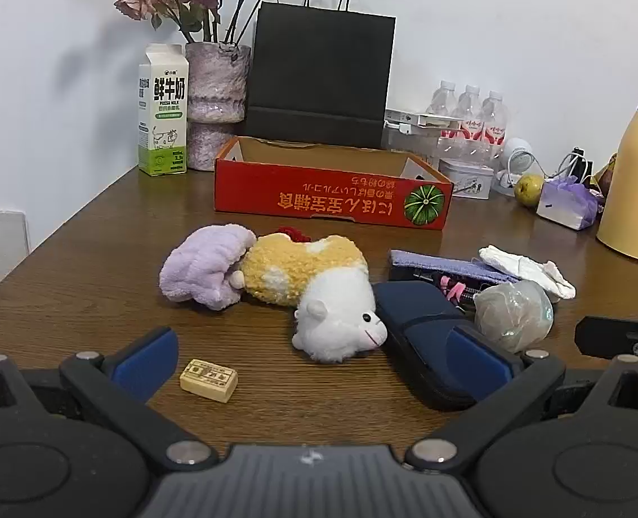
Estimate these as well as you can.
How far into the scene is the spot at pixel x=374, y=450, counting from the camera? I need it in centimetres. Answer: ~6.3 centimetres
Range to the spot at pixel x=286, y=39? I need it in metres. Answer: ~0.678 metres
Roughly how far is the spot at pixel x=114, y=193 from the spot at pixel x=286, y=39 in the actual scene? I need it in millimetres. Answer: ~402 millimetres
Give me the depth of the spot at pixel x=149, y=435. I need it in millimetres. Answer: ~65 millimetres
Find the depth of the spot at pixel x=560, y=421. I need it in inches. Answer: ~2.5 inches
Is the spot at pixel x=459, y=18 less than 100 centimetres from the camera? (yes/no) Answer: yes
